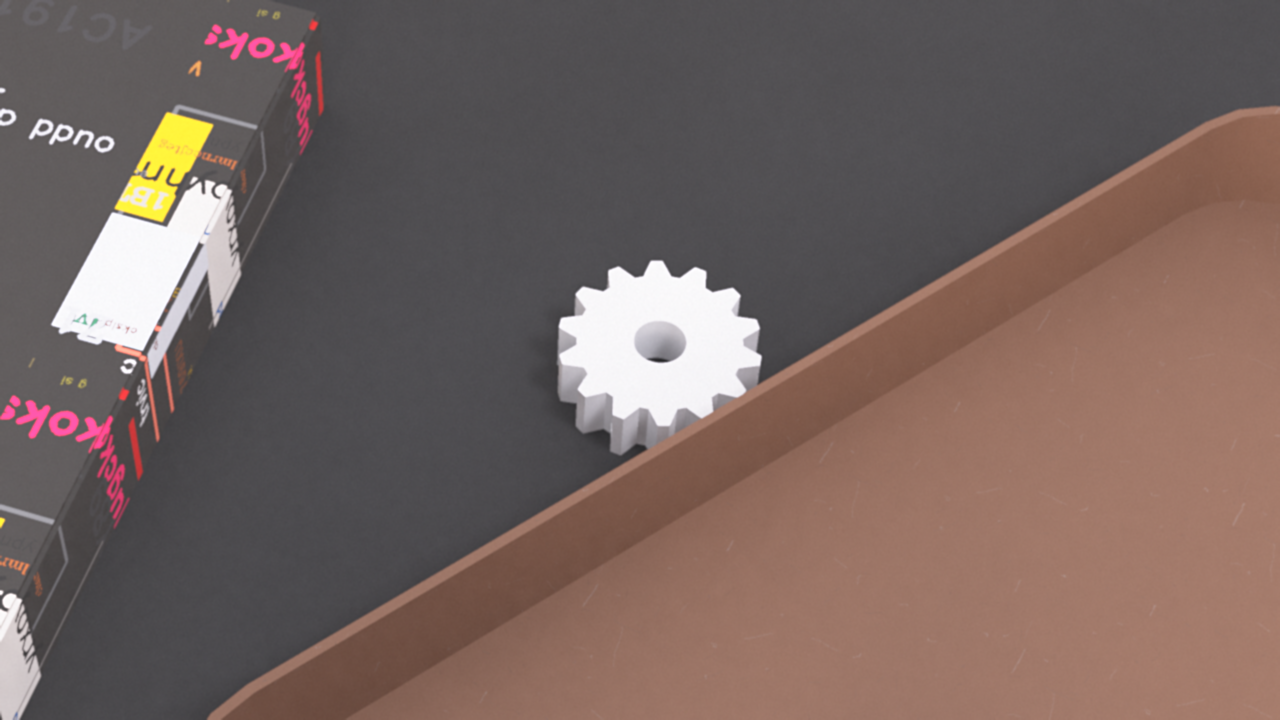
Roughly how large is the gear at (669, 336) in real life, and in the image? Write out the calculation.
True span ≈ 4.2 cm
Edges: (560, 400), (739, 295)
Apparent span = √((739 - 560)² + (400 - 295)²) = 208 px
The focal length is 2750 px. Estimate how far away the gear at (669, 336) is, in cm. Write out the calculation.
Distance = focal length · true span / apparent span = 2750 · 4.2 / 208 = 55.5 cm
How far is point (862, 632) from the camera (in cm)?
52.5
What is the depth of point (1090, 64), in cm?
61.9
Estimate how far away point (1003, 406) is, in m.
0.558
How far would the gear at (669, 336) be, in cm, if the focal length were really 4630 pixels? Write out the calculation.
Distance = focal length · true span / apparent span = 4630 · 4.2 / 208 = 93.5 cm
